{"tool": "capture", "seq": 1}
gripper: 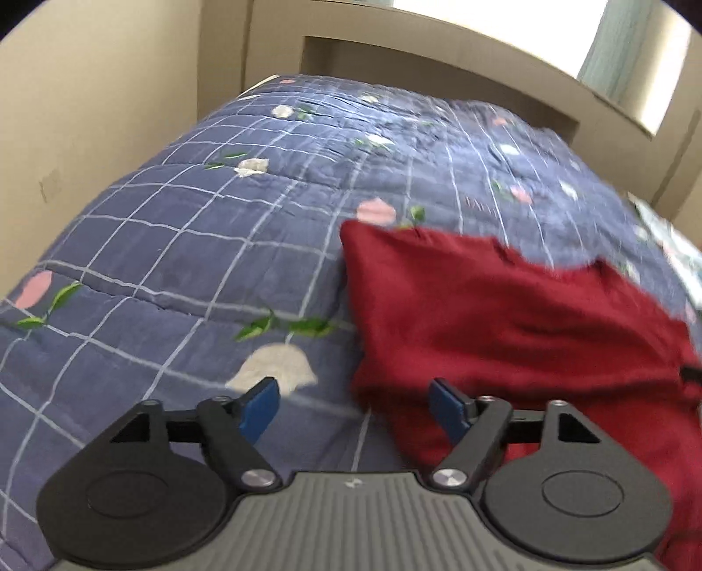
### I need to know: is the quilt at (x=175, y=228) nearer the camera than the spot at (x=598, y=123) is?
Yes.

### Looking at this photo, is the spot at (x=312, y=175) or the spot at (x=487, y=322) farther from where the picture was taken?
The spot at (x=312, y=175).

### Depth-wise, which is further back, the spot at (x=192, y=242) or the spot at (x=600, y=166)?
The spot at (x=600, y=166).

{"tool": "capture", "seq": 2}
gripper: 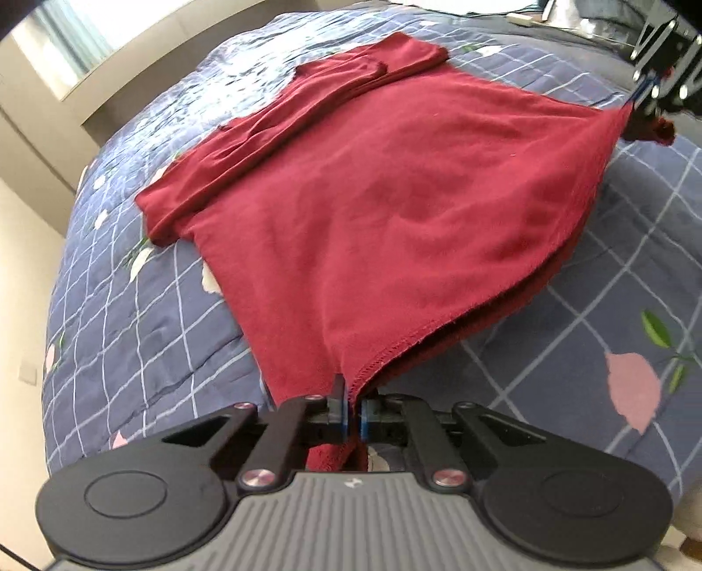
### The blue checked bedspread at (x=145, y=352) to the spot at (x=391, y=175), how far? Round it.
29 cm.

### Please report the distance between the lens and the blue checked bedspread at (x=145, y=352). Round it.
28 cm.

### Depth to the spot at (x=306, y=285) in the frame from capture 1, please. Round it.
25 cm.

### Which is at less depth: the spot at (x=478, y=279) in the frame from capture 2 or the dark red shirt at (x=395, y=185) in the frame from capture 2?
The spot at (x=478, y=279) in the frame from capture 2.

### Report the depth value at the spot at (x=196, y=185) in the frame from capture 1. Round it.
32 cm.

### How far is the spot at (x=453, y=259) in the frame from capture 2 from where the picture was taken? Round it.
19 cm.

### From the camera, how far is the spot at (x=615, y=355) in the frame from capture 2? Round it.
15 cm.

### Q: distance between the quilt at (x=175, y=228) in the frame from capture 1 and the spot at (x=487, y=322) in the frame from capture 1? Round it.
28 cm.

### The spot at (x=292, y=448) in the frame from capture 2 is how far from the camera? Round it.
7 cm.

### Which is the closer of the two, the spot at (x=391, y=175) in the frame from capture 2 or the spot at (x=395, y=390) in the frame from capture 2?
The spot at (x=395, y=390) in the frame from capture 2.

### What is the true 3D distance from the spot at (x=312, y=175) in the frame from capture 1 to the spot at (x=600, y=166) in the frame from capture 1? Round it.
171 cm.

